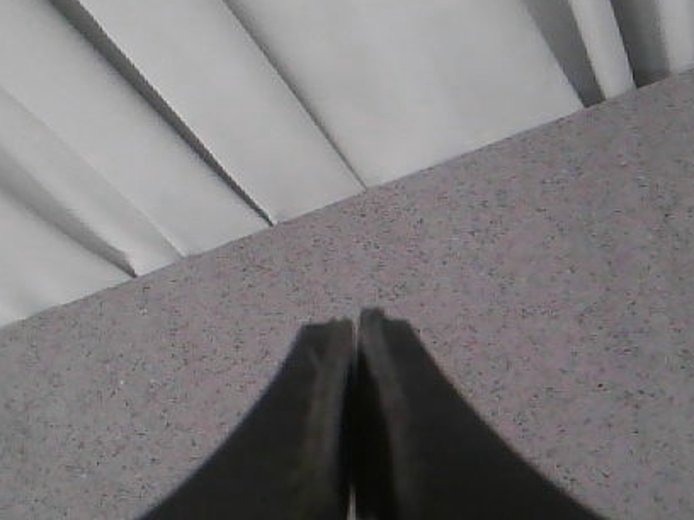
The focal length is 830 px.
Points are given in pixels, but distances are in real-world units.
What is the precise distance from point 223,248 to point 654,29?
40.1 centimetres

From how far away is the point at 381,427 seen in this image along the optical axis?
3.71 inches

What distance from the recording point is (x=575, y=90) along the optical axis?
663mm

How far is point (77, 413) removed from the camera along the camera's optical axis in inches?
27.41

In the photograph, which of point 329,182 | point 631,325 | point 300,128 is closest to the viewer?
point 631,325

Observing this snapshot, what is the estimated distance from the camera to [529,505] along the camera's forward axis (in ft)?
0.242

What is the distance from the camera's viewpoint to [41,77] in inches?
22.68

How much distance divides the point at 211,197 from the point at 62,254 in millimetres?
147

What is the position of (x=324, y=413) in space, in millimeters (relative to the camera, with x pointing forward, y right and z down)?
(93, -2, 17)

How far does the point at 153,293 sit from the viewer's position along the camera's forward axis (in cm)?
74.2

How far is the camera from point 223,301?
2.300 feet

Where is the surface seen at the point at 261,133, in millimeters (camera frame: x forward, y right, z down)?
(636, -66, -97)

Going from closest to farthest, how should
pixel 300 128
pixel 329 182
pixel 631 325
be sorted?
pixel 631 325 → pixel 300 128 → pixel 329 182

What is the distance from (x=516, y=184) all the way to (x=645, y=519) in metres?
0.266

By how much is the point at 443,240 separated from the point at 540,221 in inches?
2.96

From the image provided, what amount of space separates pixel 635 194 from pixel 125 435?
0.423 m

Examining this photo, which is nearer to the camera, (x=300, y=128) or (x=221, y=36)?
(x=221, y=36)

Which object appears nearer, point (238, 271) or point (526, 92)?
point (526, 92)

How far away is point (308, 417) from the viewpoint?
9.1 cm

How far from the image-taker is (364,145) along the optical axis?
68.3cm

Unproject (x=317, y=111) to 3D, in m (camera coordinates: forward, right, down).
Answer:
(0.655, -0.024, -0.118)

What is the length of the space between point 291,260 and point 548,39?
271 mm

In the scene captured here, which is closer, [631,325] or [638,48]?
[631,325]
